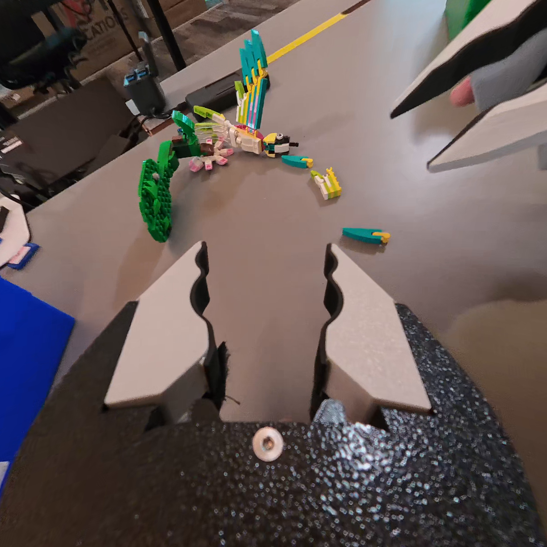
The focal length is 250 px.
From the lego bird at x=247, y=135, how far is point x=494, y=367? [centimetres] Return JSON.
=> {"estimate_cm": 31.2}
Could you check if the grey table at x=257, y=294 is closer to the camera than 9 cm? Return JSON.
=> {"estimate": false}
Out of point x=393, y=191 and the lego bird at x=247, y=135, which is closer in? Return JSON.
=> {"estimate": "point x=393, y=191"}
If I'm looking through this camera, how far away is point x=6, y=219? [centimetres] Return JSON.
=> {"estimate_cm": 35.6}
